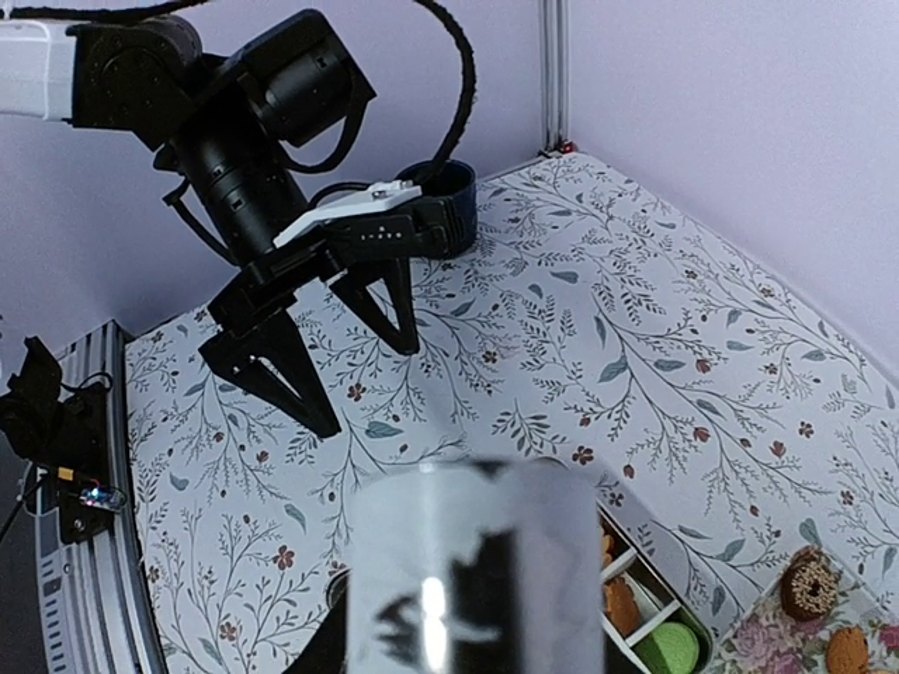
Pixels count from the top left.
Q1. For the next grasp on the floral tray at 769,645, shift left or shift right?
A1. Right

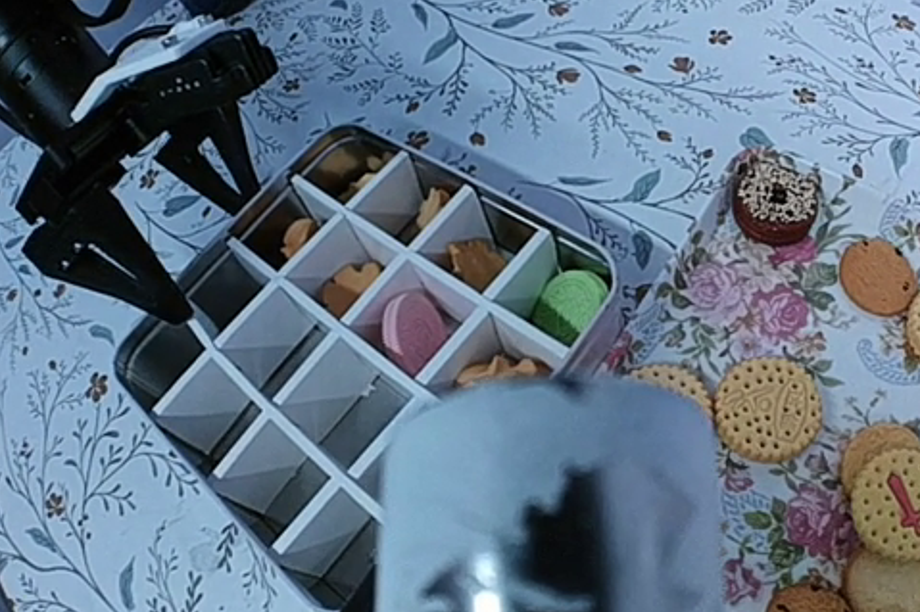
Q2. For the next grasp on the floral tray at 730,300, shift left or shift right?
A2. Right

